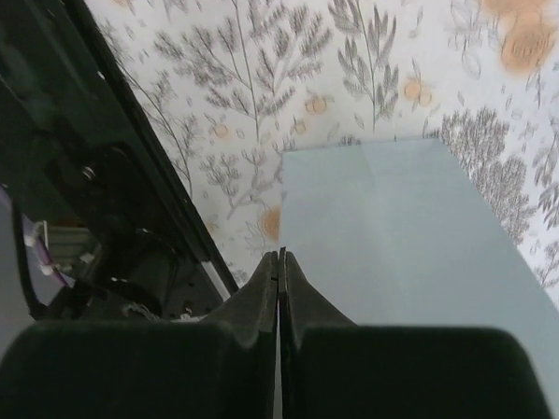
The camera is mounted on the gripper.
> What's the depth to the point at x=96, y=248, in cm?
33.4 cm
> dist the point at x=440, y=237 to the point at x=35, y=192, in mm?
297 mm
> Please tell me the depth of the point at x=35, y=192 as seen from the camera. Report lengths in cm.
29.2 cm
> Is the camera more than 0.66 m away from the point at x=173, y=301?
nope
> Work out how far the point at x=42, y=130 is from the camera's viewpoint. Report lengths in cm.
25.7 cm
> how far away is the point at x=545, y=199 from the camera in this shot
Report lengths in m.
0.285 m
